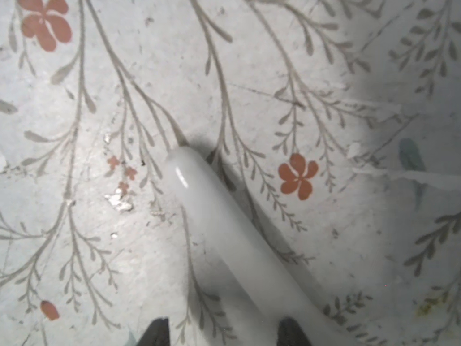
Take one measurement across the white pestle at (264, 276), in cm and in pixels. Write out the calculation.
Real size ≈ 1.5 cm
Endpoints: (246, 292), (281, 262)
Apparent size = √((281 - 246)² + (292 - 262)²) = 46 px
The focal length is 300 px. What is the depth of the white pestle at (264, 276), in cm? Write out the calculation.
Depth = focal length × real size / apparent size = 300 × 1.5 / 46 = 9.8 cm
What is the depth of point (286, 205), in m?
0.103
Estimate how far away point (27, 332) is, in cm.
11.3
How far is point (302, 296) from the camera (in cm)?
10.6
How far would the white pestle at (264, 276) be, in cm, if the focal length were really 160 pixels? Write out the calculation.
Depth = focal length × real size / apparent size = 160 × 1.5 / 46 = 5.2 cm
